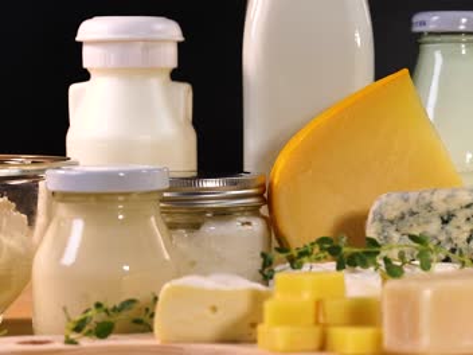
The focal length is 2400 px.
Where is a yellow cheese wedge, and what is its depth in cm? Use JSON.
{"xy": [355, 163], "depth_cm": 132.0}
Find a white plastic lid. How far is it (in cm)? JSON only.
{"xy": [108, 179], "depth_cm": 115.3}
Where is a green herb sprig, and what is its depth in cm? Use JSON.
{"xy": [364, 254], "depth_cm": 117.5}
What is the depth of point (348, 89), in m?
1.377
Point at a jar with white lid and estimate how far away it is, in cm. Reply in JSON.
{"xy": [101, 244], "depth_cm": 115.3}
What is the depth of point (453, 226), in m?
1.246
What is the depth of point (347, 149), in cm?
132.0
